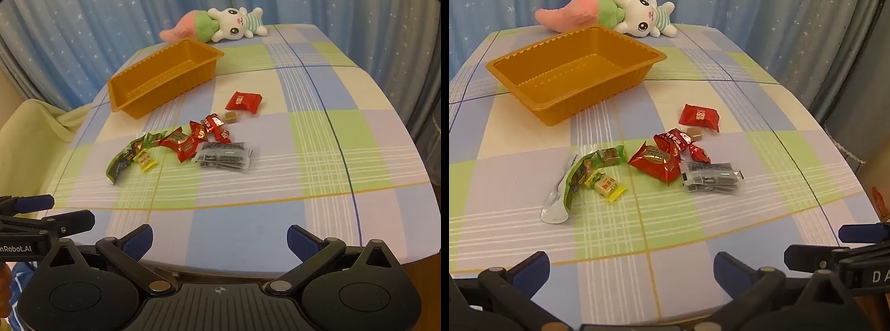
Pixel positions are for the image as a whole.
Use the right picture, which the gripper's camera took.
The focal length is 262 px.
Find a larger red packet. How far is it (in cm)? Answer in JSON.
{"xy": [699, 117], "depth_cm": 40.5}
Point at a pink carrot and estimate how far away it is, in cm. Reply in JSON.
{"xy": [573, 13], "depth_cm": 52.0}
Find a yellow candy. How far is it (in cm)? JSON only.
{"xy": [609, 187], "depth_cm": 31.8}
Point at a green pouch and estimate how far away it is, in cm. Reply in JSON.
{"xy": [576, 180], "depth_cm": 30.2}
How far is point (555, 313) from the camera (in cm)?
23.3
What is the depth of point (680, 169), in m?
0.34
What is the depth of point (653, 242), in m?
0.29
